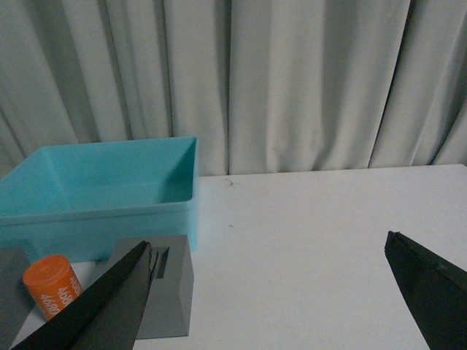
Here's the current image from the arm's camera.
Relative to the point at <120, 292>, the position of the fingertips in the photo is higher.
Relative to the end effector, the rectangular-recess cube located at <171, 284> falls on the left.
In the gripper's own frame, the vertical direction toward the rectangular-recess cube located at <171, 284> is down.
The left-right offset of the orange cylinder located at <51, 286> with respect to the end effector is 208 millimeters left.
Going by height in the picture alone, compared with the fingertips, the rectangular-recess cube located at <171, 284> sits lower.
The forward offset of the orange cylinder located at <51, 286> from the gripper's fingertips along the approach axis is 137 millimeters.
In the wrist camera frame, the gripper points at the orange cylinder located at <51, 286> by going down.
